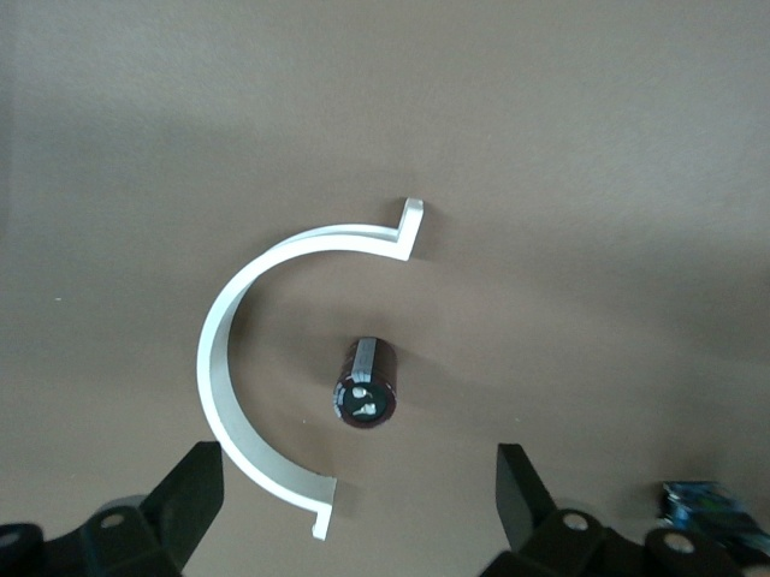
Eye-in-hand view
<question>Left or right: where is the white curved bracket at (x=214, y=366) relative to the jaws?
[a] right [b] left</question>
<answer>b</answer>
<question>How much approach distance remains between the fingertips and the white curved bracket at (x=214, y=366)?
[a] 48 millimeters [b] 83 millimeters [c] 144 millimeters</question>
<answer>b</answer>
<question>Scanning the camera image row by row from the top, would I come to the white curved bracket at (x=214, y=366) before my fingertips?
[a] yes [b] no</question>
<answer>a</answer>
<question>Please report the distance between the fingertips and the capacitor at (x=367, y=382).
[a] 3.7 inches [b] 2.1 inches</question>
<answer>b</answer>
